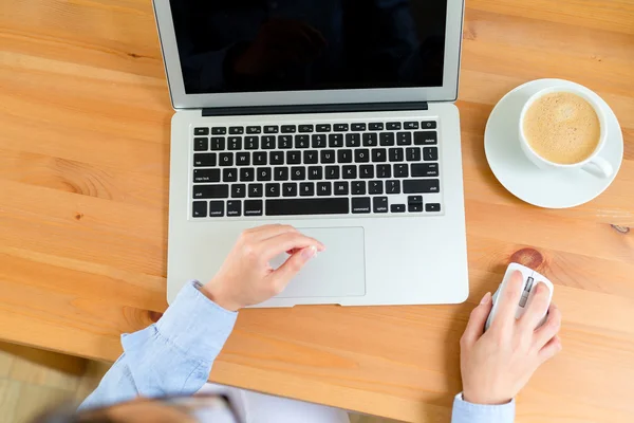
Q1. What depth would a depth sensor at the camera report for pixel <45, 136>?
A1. Roughly 1.087 meters.

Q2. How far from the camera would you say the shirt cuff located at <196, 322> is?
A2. Somewhere near 0.989 meters.

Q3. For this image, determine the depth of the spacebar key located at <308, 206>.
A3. Roughly 1.023 meters.

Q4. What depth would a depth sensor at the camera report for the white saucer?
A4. It's about 1.024 meters away.

